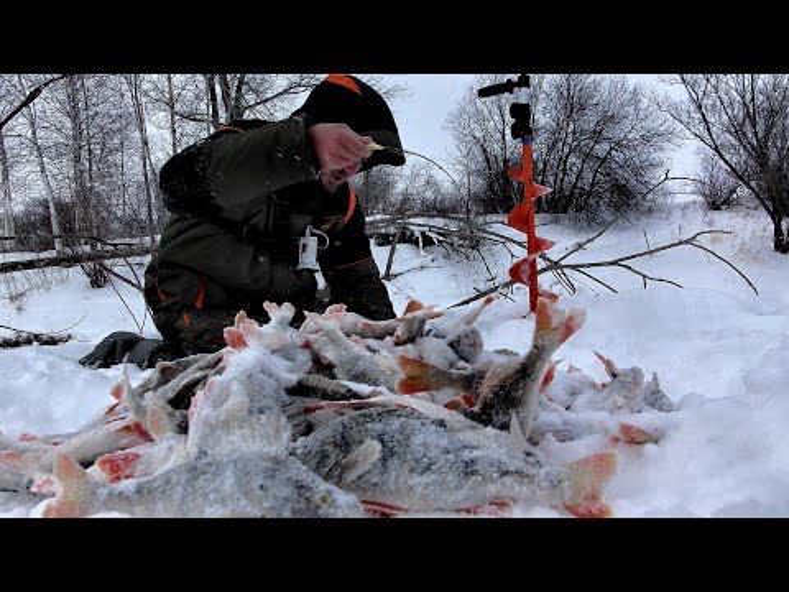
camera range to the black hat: 217 cm
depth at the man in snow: 247 cm
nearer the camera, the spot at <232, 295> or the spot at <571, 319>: the spot at <571, 319>
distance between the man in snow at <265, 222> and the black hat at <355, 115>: 50 cm
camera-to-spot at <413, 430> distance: 128 cm
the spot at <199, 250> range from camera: 247 cm
